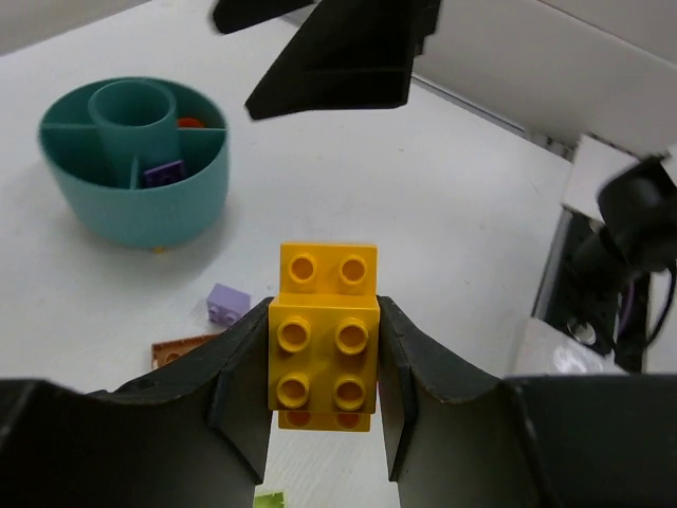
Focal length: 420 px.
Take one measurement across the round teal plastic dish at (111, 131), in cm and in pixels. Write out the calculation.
True size ~ 14.2 cm
Opposite edges: (133, 77), (133, 246)
Size in the image = 246 - 77 = 169 px
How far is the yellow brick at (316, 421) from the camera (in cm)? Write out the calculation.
True size ~ 2.9 cm
Opposite edges: (278, 420), (369, 423)
Size in the image = sqrt((369 - 278)**2 + (423 - 420)**2) = 91 px
Depth = focal length * true size / size in the image = 420 * 2.9 / 91 = 13.4 cm
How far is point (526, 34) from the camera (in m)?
0.60
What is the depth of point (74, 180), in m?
0.30
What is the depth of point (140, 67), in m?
0.55
